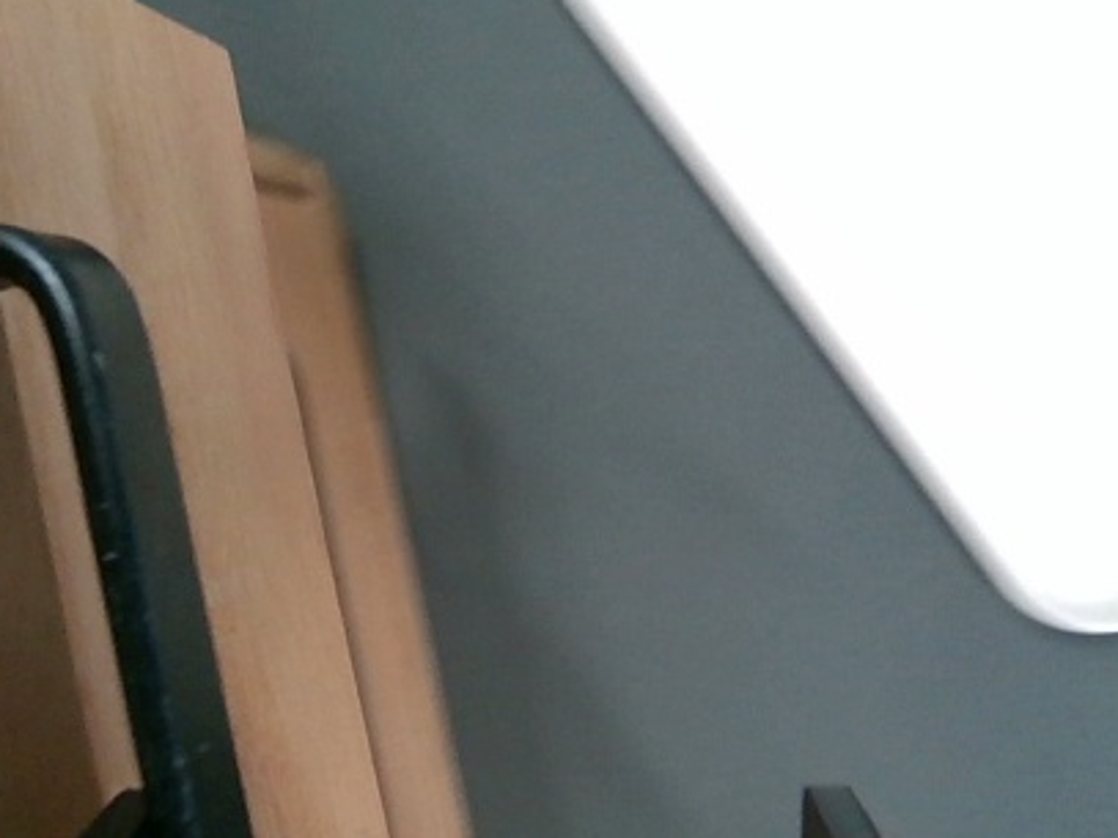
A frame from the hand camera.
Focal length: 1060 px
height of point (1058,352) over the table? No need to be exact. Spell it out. Zero centimetres.
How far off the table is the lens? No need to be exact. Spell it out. Forty centimetres.
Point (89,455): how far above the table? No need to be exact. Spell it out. Twenty-nine centimetres.
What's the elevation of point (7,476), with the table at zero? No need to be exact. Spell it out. Twenty-seven centimetres.
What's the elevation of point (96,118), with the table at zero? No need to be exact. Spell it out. Twenty-one centimetres.
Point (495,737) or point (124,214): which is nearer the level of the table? Point (495,737).
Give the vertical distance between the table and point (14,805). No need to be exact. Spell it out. Twenty-eight centimetres.
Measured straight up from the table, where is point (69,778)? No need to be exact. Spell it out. Twenty-seven centimetres.
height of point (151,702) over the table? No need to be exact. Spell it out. Twenty-nine centimetres.
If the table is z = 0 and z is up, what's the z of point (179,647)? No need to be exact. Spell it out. Twenty-nine centimetres.
